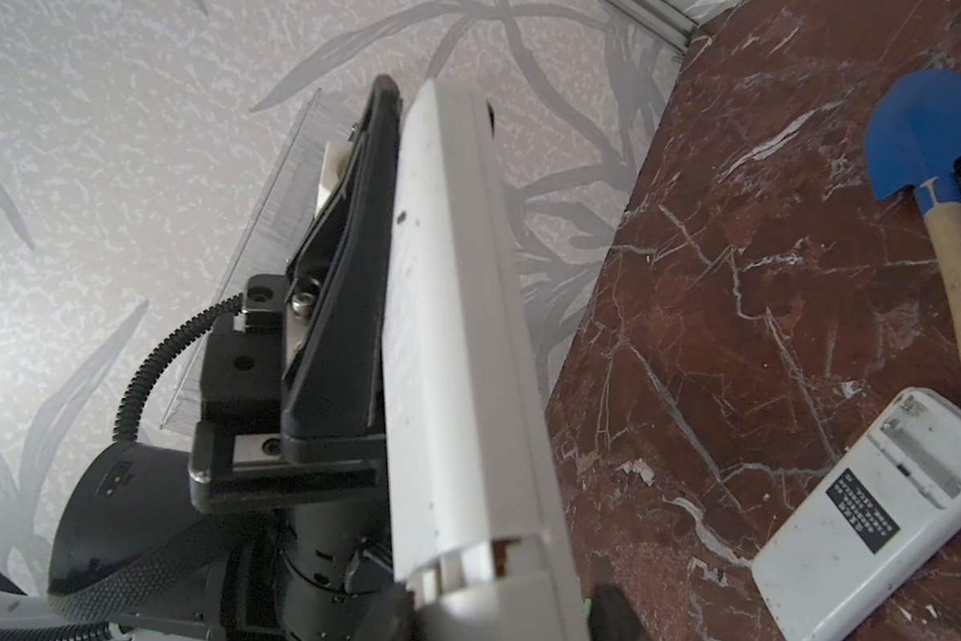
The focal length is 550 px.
If the hand sits mid-frame, which side of it, left or right, has more room to spare because of the blue shovel?
left
Answer false or true: in the wrist camera view, the gripper is to the right of the blue shovel.
false
